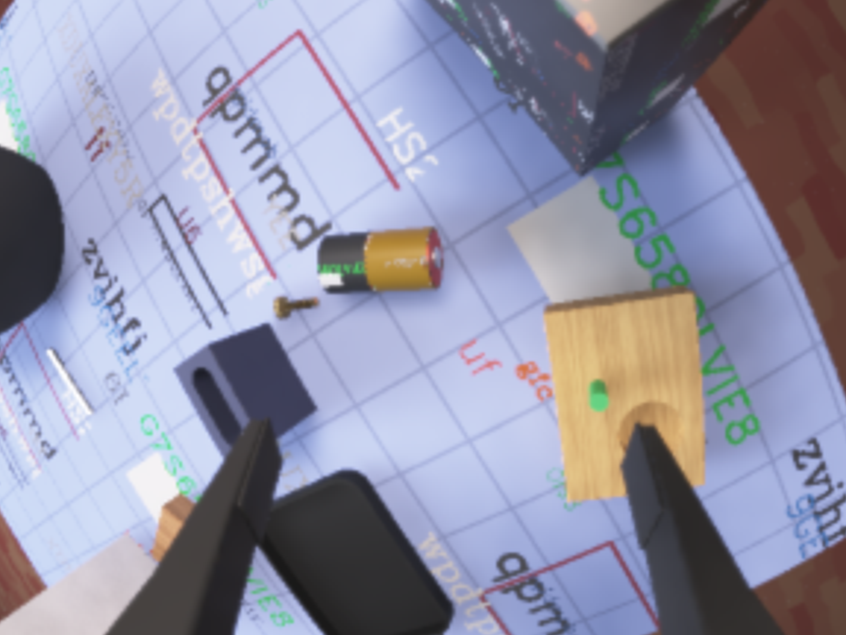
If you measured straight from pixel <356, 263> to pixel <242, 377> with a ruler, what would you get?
9.0 centimeters.
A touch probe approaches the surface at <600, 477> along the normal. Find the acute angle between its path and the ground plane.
90 deg.
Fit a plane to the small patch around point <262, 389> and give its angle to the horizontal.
90 deg.
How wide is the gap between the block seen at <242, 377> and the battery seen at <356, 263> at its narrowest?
5.7 centimeters.
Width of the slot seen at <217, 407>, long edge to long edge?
1.6 centimeters.
